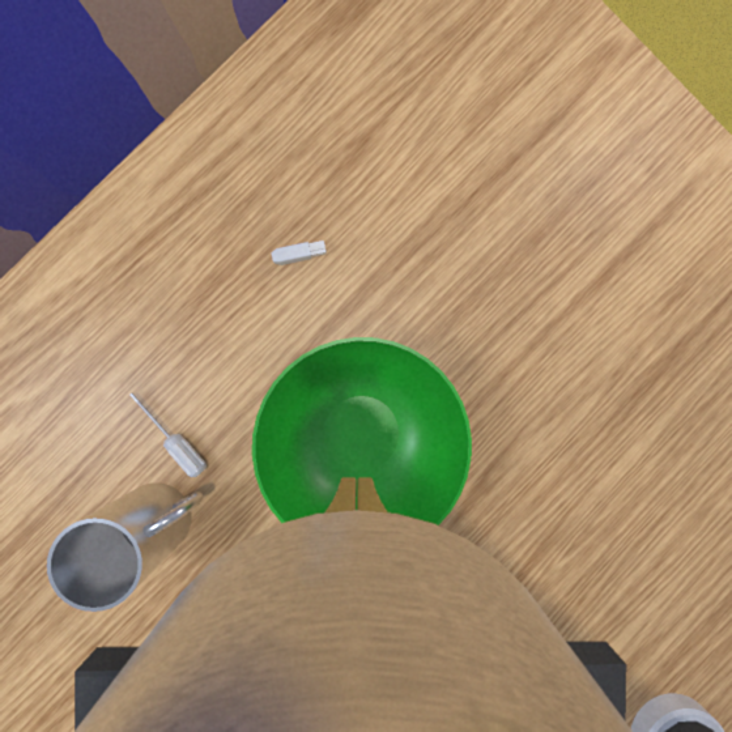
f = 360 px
**You're trying to reach the plug. Move left or right?**
left

**Tell me how much farther the gripper must advance to line up with the plug. A rough figure will do. Write numbers in words.**
twenty centimetres

**For the fingers to point straight at the mug, how much horizontal and vertical travel is needed? A rough figure will do. Write numbers in words.**
left twenty-three centimetres; down twelve centimetres

**Is the bowl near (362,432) less than 12 centimetres from the gripper's fingertips? True or false?**
false

**To line the hand up with pixel (707,499), how far left or right, and how far up or down? A rough figure will do. Write numbers in words.**
right thirty-seven centimetres; down nine centimetres

